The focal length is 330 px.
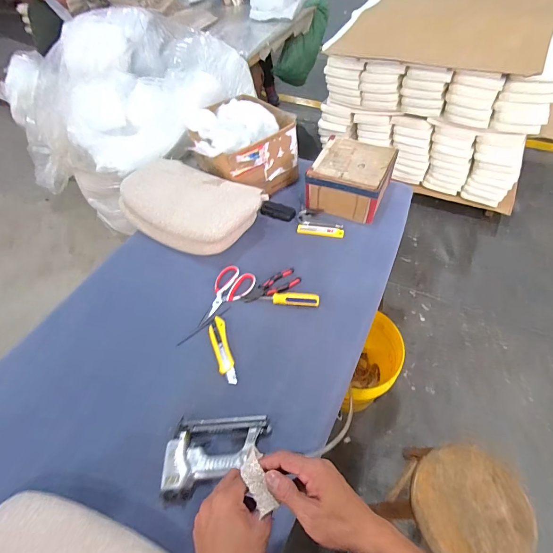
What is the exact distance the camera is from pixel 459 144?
1.767 meters

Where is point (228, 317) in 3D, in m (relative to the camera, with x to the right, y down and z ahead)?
(-0.120, 0.101, 0.810)

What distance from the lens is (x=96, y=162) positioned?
1.301 metres

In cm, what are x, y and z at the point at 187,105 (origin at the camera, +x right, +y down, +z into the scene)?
(-34.2, -65.7, 125.3)

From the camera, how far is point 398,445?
4.171 ft

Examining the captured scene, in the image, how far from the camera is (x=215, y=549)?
332mm

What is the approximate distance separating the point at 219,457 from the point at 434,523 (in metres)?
0.563

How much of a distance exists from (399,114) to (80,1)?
2.062 m

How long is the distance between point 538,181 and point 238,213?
2181 millimetres

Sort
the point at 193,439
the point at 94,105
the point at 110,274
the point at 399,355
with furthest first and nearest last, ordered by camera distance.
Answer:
the point at 94,105
the point at 399,355
the point at 110,274
the point at 193,439

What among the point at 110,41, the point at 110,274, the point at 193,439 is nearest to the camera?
the point at 193,439

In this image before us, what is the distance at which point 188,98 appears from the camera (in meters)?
1.246

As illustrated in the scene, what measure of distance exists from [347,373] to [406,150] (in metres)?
1.657

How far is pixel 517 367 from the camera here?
142.0 centimetres

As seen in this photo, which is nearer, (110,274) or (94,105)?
(110,274)

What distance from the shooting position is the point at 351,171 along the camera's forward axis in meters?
0.925

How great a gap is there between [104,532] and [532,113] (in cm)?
208.2

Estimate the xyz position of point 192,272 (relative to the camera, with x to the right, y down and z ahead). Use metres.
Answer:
(-0.236, -0.010, 0.921)

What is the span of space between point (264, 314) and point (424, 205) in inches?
69.71

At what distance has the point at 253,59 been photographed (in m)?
1.975

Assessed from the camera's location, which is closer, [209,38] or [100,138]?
[100,138]

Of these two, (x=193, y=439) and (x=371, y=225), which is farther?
(x=371, y=225)

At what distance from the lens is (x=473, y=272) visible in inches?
69.24
